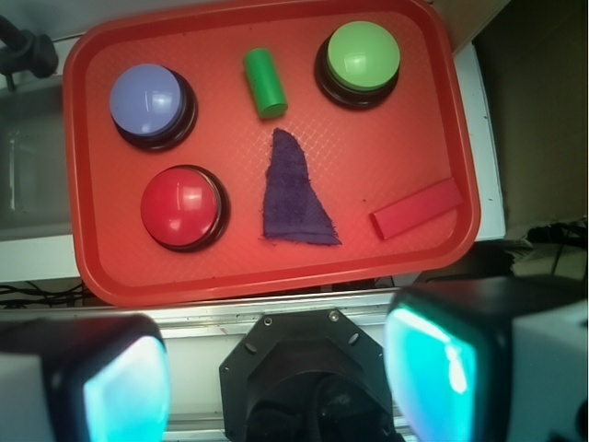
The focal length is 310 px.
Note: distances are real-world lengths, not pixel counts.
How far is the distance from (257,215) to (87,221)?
173mm

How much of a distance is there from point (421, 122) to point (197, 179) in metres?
0.238

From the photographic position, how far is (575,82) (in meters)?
0.224

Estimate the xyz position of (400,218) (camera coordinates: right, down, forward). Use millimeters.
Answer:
(119, -7, 297)

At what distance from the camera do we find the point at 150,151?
31.1cm

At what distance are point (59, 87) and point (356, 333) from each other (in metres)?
0.406

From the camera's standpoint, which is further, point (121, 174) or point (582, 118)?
point (121, 174)

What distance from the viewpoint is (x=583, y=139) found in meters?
0.226

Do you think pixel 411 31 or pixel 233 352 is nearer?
pixel 233 352

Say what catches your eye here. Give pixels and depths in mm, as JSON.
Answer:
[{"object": "green cylinder", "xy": [264, 81], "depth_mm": 283}, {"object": "green button", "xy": [362, 57], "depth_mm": 281}, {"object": "red button", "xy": [182, 204], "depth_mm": 277}, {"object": "red block", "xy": [416, 208], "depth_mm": 298}, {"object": "orange tray", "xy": [93, 266], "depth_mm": 296}, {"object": "purple button", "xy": [146, 99], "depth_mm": 280}]

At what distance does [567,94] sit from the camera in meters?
0.235

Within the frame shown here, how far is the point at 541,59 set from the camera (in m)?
0.256

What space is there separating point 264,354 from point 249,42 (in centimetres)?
31.3

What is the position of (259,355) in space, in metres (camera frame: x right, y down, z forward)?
(-0.017, 0.115, 0.265)

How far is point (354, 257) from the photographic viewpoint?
0.305 m

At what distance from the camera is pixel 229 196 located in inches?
12.08

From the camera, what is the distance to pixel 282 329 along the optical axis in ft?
0.889
